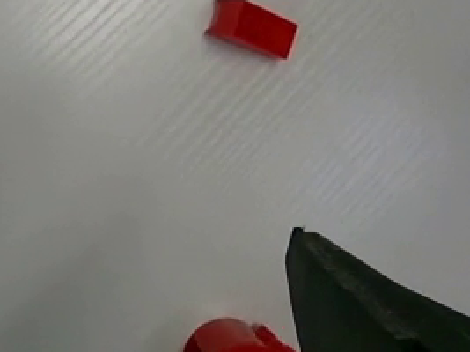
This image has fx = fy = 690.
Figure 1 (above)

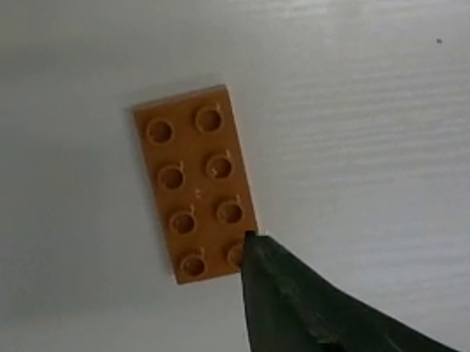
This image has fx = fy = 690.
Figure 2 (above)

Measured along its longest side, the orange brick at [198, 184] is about 6.4 centimetres.
